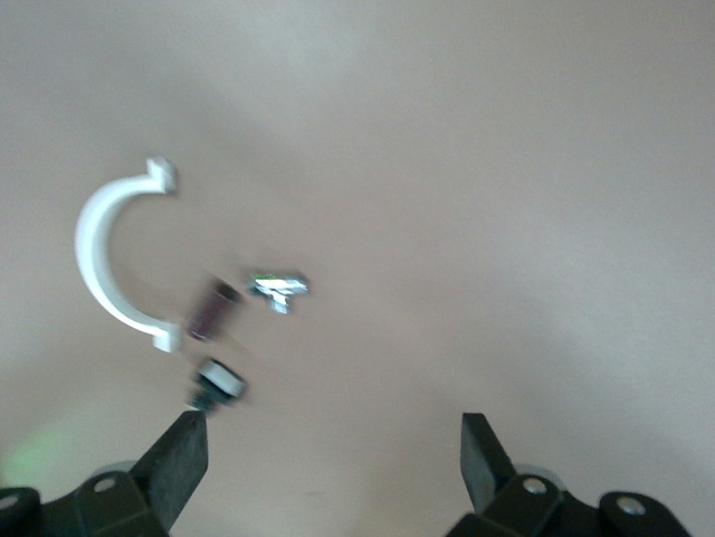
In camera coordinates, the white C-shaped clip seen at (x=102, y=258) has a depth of 470 millimetres.
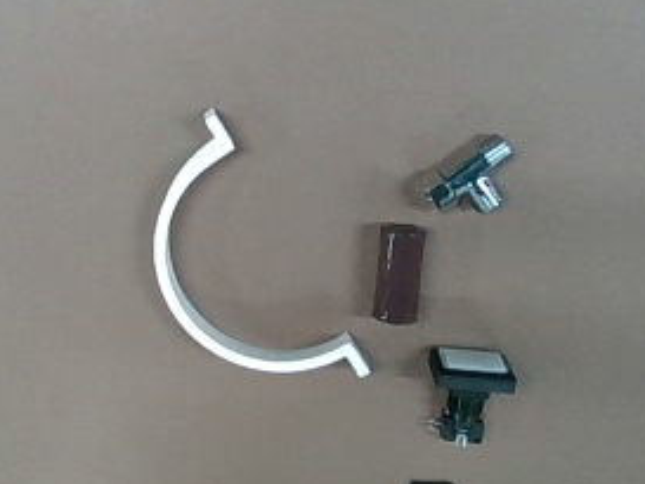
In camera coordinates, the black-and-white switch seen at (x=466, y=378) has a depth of 608 millimetres.
